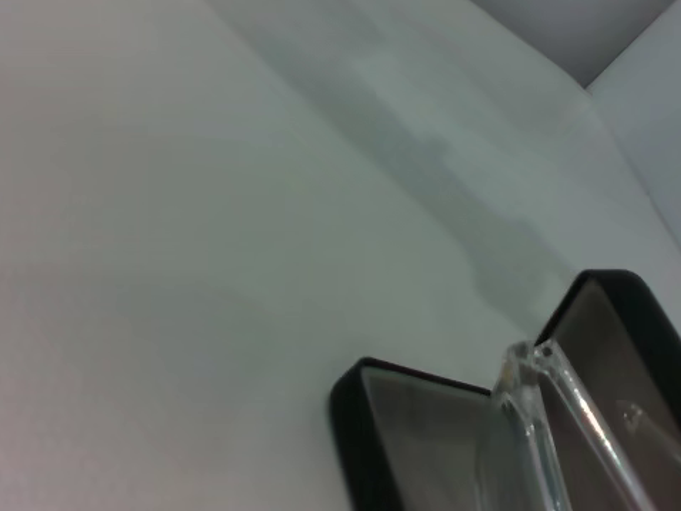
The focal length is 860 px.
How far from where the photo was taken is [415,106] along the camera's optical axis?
0.440 m

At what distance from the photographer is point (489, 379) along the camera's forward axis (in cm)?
30.7

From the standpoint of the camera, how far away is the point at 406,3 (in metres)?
0.550

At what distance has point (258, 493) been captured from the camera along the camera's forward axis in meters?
0.201

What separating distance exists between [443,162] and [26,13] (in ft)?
0.678

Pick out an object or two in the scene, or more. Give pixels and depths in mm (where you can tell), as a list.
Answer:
- clear glasses [590,477]
- case [361,449]: 224 mm

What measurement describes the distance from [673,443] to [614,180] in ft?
1.412

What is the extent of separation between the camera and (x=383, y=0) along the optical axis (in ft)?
1.702

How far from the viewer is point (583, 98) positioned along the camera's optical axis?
707mm

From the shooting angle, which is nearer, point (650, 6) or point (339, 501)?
point (339, 501)

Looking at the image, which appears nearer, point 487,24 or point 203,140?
point 203,140

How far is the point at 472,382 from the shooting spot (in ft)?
0.978

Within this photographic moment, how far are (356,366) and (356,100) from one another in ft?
0.604

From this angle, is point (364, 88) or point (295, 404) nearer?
point (295, 404)

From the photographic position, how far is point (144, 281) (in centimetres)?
22.4

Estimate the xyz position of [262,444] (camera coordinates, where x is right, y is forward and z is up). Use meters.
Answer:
(-0.019, 0.212, -0.046)

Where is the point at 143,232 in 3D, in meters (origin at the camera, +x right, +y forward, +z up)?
(-0.053, 0.235, 0.006)

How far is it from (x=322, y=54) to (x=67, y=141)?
18.5 cm
